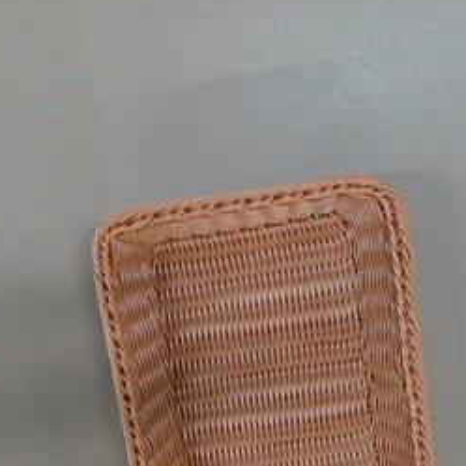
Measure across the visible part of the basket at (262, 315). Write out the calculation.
True span ~ 24.3 cm
Opposite edges: (122, 416), (420, 371)
Apparent span = sqrt((420 - 122)**2 + (416 - 371)**2) = 301 px
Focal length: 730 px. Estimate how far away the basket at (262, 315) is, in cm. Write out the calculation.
Depth = focal length * true span / apparent span = 730 * 24.3 / 301 = 58.9 cm
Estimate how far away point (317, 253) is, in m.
0.616
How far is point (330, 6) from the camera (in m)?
0.582
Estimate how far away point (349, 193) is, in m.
0.562
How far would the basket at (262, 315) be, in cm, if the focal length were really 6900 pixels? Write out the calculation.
Depth = focal length * true span / apparent span = 6900 * 24.3 / 301 = 557.0 cm
